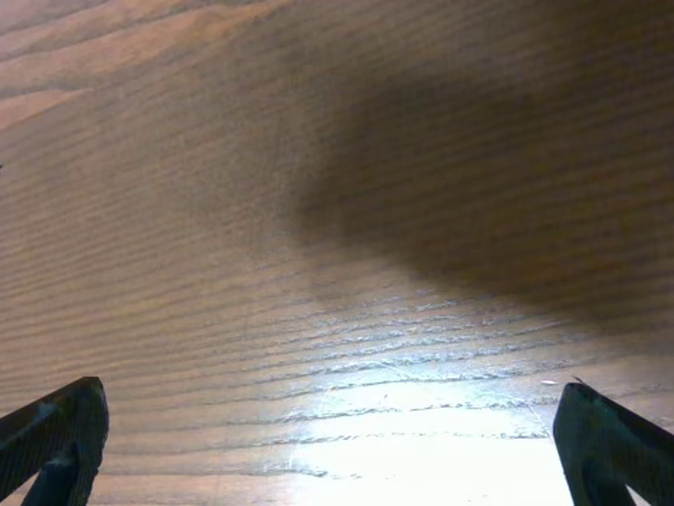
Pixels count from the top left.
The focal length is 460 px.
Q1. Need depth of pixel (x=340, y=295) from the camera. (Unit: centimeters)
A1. Approximately 16.4 cm.

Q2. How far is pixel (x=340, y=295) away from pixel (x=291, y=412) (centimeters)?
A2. Approximately 4.8 cm.

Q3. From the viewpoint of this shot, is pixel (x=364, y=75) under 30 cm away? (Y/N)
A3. Y.

